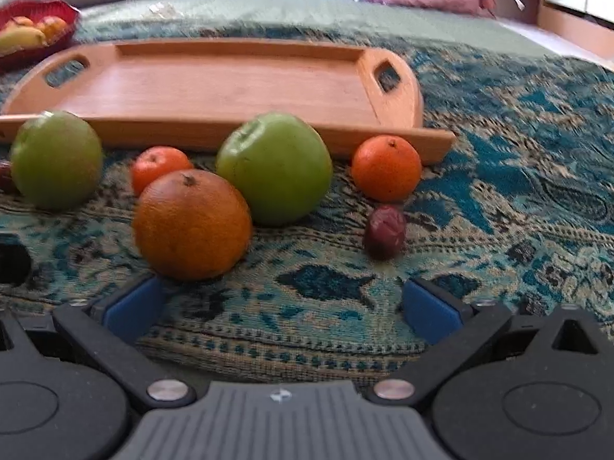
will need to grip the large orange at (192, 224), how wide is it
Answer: 5.2 centimetres
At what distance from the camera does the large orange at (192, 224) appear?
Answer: 15.1 centimetres
